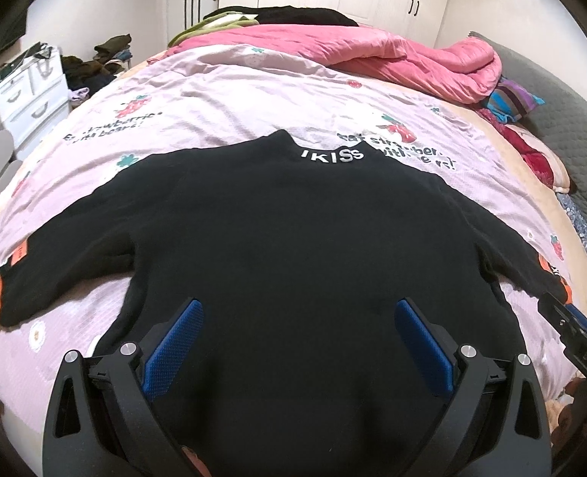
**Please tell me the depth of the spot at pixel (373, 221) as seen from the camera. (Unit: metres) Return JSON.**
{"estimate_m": 0.239}

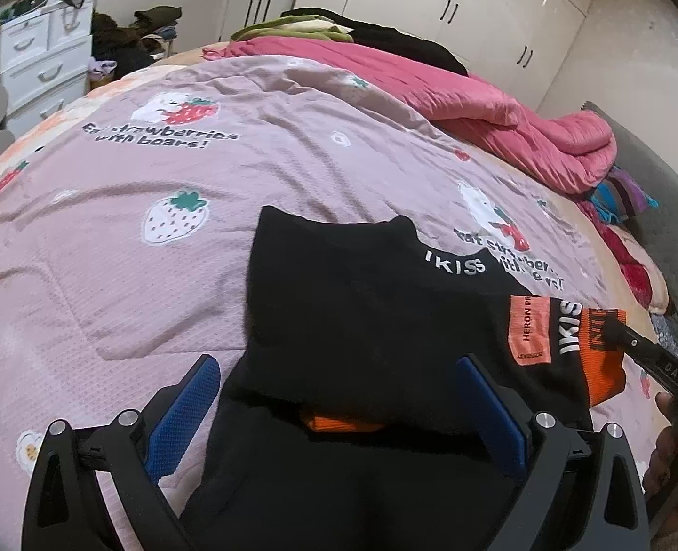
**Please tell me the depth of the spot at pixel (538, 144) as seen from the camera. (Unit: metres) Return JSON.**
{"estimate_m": 0.836}

